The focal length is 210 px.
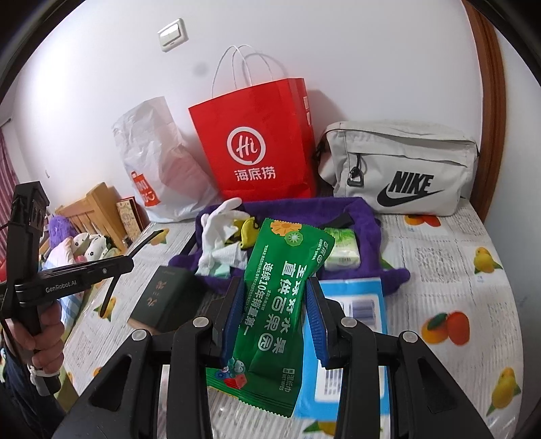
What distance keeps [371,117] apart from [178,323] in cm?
55.5

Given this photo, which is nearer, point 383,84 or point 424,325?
point 424,325

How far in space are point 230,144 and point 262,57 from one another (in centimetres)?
23.4

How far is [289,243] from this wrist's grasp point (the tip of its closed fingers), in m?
0.030

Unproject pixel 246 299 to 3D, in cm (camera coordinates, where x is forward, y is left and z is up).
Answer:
(11.5, 1.7, -4.0)

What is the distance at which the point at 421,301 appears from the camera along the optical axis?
23.0 centimetres

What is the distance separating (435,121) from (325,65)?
29.3 centimetres

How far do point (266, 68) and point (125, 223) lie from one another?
92.1cm

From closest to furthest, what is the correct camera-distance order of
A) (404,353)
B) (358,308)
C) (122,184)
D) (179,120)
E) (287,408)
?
(404,353)
(287,408)
(358,308)
(179,120)
(122,184)

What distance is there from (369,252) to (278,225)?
201mm

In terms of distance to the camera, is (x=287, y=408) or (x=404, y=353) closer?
(x=404, y=353)

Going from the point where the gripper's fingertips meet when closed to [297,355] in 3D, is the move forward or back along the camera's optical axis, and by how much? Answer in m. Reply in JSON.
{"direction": "back", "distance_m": 0.030}

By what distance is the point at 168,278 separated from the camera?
28.7 cm

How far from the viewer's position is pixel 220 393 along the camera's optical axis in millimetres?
196

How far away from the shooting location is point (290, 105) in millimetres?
321

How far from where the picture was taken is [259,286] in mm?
120

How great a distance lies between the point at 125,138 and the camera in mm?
358

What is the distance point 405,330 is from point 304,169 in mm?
334

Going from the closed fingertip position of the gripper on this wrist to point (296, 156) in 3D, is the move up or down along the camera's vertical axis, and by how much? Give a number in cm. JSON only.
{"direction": "up", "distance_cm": 17.9}

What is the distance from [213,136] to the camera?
0.402m

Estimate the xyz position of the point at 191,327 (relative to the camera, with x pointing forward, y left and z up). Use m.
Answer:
(0.073, 0.033, -0.039)

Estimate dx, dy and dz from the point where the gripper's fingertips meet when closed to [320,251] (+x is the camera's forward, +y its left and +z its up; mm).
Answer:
(4, -28, 23)

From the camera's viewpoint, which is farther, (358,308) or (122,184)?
(122,184)

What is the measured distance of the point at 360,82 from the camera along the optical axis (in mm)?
349

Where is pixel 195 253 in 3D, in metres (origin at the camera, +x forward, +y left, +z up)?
(0.401, 0.160, -0.047)

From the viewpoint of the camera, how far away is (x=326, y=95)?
1.289 feet

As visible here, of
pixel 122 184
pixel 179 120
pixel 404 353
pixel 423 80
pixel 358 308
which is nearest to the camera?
pixel 404 353
